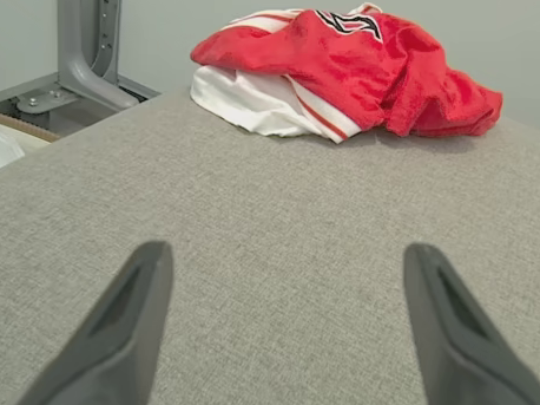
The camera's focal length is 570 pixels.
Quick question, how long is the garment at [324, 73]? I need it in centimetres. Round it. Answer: 18
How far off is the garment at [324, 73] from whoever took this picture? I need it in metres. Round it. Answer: 0.38
